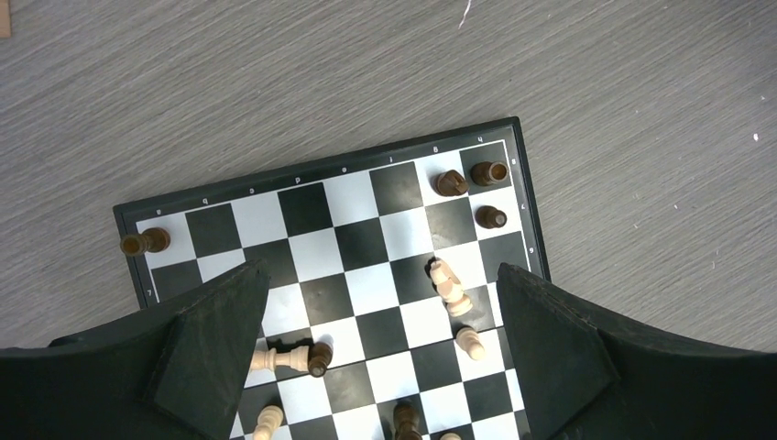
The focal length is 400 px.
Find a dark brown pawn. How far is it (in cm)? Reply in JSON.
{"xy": [149, 242], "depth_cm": 24.7}
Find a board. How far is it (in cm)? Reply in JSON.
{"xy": [344, 217], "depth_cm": 27.0}
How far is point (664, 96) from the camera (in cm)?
29.4
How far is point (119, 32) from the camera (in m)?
0.270
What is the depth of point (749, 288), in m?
0.306
